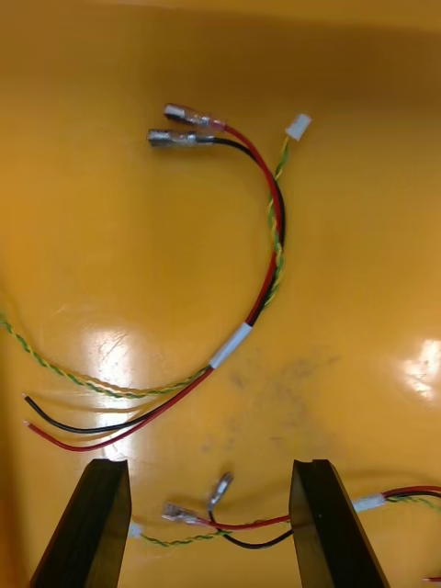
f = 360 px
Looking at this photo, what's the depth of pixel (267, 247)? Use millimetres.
144 mm
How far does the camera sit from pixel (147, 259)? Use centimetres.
14.4 cm
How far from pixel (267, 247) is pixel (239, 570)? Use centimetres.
17.4 cm
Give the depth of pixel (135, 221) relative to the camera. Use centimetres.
14.0 cm
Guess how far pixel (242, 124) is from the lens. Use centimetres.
13.1 cm
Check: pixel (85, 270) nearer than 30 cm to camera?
yes
